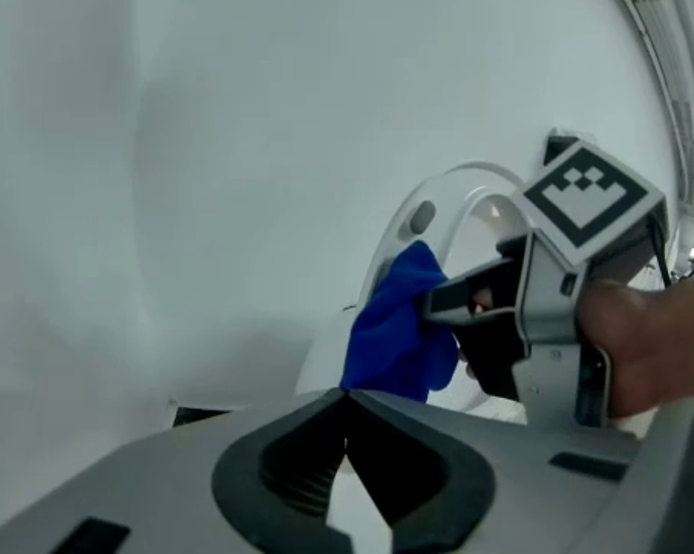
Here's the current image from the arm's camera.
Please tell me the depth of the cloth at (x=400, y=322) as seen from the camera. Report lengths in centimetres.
17.5cm

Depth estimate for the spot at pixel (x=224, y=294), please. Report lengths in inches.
19.1in

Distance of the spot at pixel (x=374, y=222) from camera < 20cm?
nope

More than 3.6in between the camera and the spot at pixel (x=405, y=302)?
yep

